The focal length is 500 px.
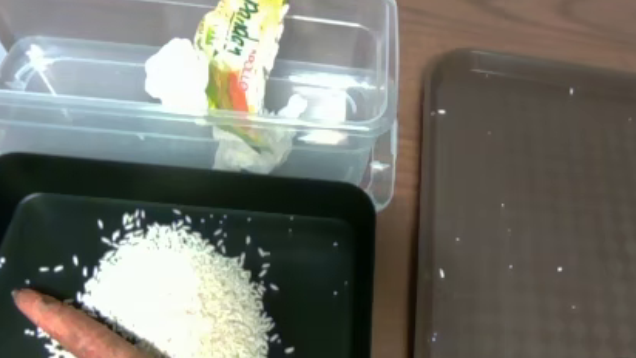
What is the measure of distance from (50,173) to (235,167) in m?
0.132

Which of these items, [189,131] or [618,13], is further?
[618,13]

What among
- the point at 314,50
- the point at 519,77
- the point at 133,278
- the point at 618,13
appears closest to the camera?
the point at 133,278

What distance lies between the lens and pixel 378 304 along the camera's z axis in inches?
13.87

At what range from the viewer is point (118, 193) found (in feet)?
1.263

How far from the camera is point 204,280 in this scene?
1.169 ft

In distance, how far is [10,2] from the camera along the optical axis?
415 mm

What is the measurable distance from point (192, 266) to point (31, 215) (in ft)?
0.413

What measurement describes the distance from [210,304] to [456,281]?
177 millimetres

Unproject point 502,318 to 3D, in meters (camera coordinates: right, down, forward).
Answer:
(0.134, 0.101, 0.348)

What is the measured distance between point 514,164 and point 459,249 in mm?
99

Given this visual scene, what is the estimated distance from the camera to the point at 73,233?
374 mm

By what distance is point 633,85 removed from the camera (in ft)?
1.529

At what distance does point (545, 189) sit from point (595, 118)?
0.102 meters

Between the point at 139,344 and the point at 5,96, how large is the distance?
0.172m

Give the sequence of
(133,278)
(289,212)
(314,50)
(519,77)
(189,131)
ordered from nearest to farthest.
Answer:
(189,131)
(133,278)
(289,212)
(314,50)
(519,77)

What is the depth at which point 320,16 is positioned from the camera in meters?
0.397

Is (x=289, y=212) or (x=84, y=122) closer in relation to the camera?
(x=84, y=122)

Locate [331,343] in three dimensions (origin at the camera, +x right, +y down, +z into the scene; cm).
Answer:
(0.9, 11.3, 33.8)

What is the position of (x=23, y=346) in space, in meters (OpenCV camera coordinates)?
(-0.189, 0.109, 0.332)

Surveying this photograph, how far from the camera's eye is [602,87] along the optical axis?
467 mm

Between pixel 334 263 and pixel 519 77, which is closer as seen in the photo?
pixel 334 263

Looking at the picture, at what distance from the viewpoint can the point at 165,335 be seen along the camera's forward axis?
1.103 feet
